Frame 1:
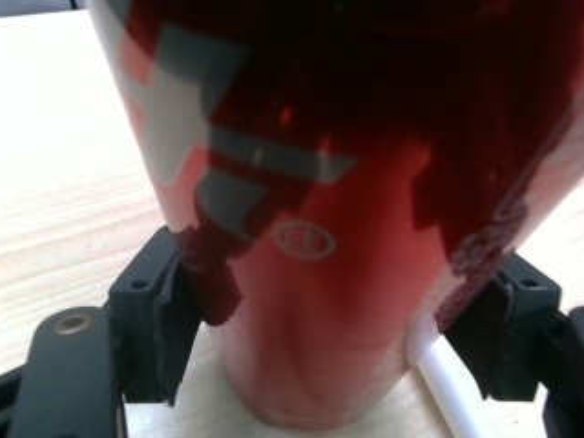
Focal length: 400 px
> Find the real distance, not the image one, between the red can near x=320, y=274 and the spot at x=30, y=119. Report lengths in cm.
18.8
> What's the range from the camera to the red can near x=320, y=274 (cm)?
5.2
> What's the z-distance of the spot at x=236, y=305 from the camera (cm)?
6.4
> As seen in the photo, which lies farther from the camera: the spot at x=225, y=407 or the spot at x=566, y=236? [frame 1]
spot at x=566, y=236
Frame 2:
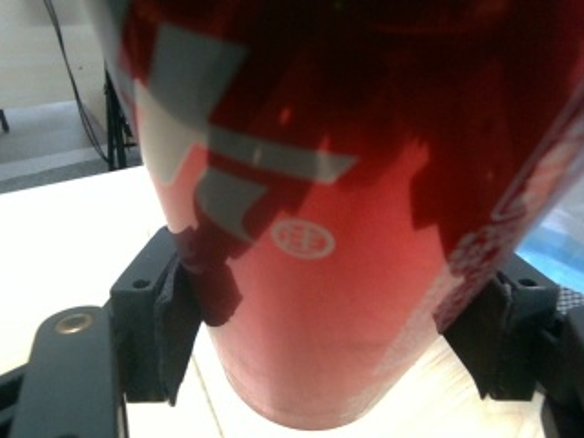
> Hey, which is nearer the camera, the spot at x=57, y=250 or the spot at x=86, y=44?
spot at x=57, y=250
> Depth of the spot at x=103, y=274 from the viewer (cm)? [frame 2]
28.9
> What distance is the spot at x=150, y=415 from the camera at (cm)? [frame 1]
11.3
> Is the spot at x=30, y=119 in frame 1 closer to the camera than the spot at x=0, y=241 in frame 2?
yes
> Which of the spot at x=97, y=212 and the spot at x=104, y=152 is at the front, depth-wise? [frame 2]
spot at x=97, y=212
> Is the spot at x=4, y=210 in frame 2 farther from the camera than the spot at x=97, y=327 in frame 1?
yes
